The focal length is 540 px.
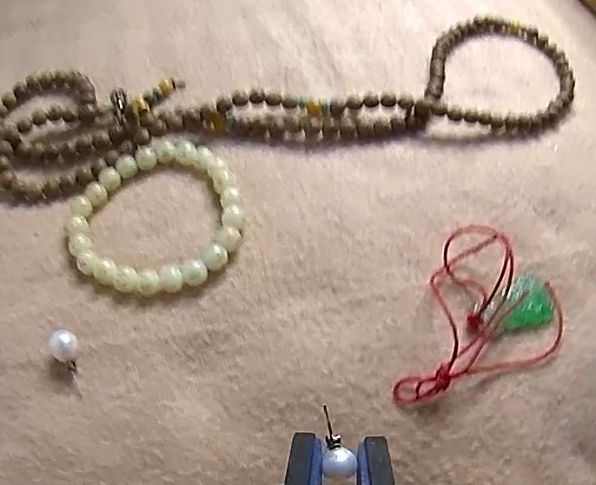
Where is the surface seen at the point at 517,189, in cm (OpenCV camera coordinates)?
(8.1, -2.1, 18.8)

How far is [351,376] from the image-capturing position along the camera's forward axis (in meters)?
0.15

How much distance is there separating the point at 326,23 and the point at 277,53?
0.03 meters

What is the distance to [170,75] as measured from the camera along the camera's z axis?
0.21 metres

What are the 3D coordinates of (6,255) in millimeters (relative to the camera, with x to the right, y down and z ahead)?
(-100, 2, 165)

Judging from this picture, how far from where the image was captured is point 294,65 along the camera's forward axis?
0.22m

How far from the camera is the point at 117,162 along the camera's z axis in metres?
0.18

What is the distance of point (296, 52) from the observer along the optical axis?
22.1 centimetres

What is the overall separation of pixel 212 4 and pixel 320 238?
0.464 ft

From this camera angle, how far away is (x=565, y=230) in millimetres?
180

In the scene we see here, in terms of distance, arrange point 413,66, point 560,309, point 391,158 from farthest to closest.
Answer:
point 413,66 > point 391,158 > point 560,309

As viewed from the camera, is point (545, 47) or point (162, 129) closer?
point (162, 129)

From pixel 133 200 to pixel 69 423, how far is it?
78 mm

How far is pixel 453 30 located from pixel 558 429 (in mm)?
182

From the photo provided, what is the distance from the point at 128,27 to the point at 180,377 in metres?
0.17

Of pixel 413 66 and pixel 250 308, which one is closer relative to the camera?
pixel 250 308

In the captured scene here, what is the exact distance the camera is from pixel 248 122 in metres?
0.19

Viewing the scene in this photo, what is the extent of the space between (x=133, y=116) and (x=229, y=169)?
47 millimetres

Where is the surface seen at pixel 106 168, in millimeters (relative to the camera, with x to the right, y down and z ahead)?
(-69, -28, 184)

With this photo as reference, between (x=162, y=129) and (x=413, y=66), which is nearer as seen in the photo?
(x=162, y=129)

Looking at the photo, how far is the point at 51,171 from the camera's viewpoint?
0.18 m

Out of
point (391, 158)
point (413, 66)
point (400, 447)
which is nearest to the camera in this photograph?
point (400, 447)

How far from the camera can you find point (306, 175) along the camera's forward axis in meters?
0.19
